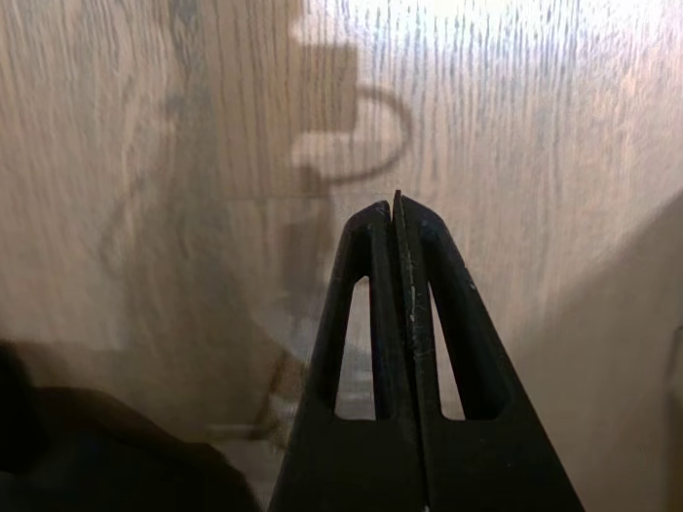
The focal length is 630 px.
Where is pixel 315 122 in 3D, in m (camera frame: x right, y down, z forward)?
(-0.021, -0.098, 0.451)

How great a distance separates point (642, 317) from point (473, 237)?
167 millimetres

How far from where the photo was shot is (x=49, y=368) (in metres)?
0.540

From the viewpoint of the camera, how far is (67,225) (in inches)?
19.07

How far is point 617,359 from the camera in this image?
54.1cm

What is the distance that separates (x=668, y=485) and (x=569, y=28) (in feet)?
1.474

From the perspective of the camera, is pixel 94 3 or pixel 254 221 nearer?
pixel 94 3

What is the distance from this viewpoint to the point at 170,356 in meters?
0.535

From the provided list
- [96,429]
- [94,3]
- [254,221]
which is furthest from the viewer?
[96,429]

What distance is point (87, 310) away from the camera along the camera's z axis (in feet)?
1.693

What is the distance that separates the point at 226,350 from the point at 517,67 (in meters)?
0.321

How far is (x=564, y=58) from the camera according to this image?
43.2 cm

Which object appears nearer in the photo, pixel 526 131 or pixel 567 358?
pixel 526 131

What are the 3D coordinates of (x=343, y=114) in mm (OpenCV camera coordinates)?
(0, -103, 448)

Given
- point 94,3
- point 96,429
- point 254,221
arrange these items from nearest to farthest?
point 94,3
point 254,221
point 96,429

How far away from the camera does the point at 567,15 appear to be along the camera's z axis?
0.421m

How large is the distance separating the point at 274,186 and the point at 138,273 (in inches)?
5.25

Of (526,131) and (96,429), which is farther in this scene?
(96,429)

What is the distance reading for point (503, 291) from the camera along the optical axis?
0.509 metres

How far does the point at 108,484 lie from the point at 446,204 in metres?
0.329

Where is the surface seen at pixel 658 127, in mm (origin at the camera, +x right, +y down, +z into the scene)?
(229, -95, 452)

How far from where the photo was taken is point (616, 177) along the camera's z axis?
46.9 centimetres

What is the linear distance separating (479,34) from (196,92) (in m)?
0.202
